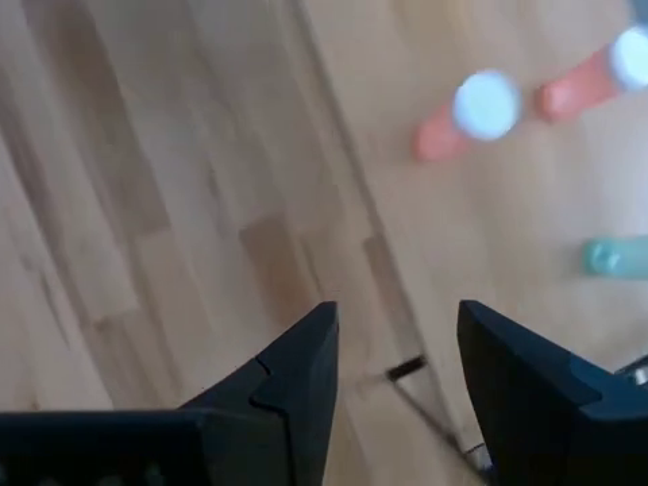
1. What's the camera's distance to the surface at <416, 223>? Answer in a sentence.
The surface at <416, 223> sits 0.23 m from the camera.
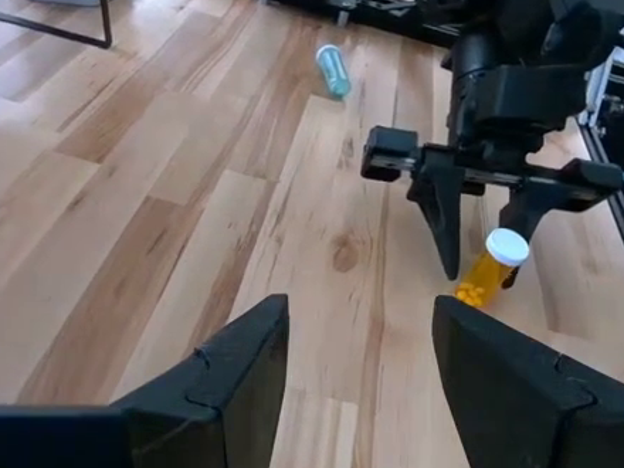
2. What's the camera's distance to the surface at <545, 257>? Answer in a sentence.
The surface at <545, 257> sits 0.37 m from the camera.
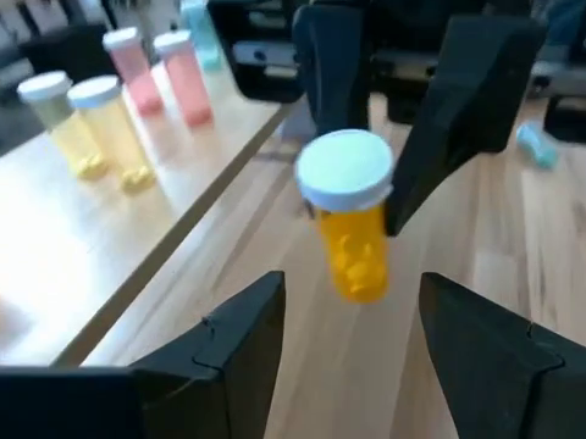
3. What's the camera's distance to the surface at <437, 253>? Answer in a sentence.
The surface at <437, 253> sits 0.36 m from the camera.
